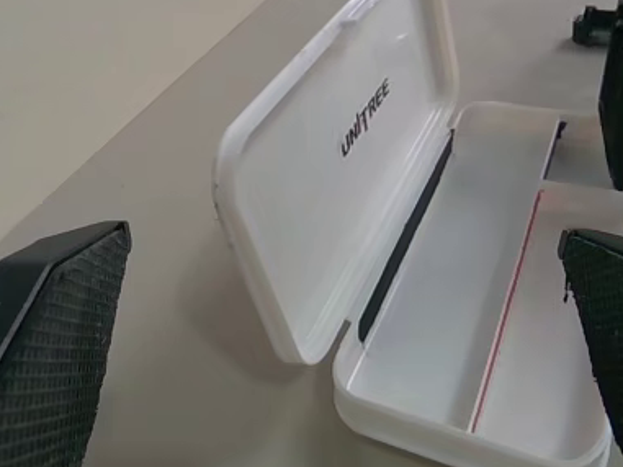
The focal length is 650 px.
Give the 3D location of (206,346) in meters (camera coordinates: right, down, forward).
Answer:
(-0.038, 0.041, 0.232)

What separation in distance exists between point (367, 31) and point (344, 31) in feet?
0.068

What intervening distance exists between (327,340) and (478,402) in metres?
0.052

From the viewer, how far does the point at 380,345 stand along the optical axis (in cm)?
22.7

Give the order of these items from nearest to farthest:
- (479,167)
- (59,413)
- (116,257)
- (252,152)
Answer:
(59,413) < (116,257) < (252,152) < (479,167)

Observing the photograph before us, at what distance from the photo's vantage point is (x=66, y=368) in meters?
0.075

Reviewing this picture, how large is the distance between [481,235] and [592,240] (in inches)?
6.82

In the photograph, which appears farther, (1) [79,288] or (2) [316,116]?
(2) [316,116]

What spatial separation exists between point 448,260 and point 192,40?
0.904 ft

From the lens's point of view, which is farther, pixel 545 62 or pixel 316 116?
pixel 545 62

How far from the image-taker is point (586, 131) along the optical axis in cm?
30.5

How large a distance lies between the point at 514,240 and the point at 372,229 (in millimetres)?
58

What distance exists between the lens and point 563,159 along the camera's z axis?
0.976ft

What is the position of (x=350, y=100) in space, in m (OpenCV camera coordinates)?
(0.014, -0.047, 0.226)

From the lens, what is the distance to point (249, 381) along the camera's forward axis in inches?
8.69

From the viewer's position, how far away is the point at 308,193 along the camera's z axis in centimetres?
20.8

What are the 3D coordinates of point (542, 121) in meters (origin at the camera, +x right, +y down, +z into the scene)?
(0.112, -0.055, 0.312)

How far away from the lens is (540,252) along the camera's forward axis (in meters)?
0.255

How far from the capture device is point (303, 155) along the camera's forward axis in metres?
0.201

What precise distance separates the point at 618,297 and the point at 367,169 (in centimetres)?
16.6

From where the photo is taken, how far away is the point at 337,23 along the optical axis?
20.6cm

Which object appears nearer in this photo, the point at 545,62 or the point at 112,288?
the point at 112,288

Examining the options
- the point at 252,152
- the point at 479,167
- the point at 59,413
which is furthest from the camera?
the point at 479,167
